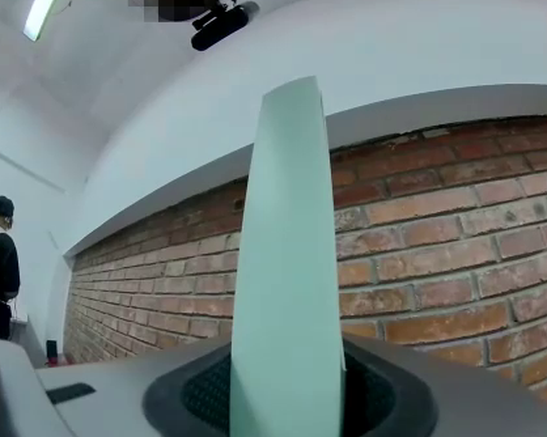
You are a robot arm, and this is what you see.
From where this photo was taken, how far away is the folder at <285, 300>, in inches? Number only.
3.4
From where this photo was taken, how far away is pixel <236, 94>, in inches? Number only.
22.3
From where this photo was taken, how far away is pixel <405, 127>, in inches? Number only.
14.3
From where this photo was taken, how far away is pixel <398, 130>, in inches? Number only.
14.6
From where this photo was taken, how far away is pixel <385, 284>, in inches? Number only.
12.3
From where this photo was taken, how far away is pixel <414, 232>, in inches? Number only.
12.7
